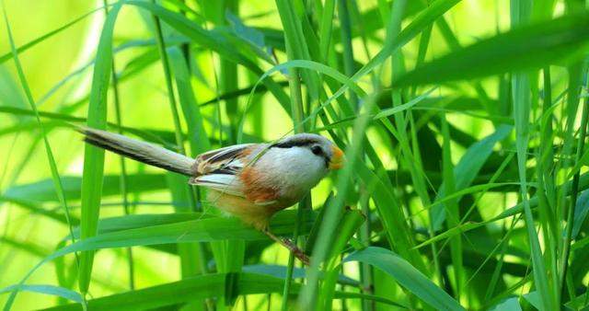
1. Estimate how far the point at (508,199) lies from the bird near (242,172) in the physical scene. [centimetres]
26.5 centimetres
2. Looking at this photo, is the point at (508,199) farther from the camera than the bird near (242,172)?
Yes
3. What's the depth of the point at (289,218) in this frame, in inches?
33.1 inches
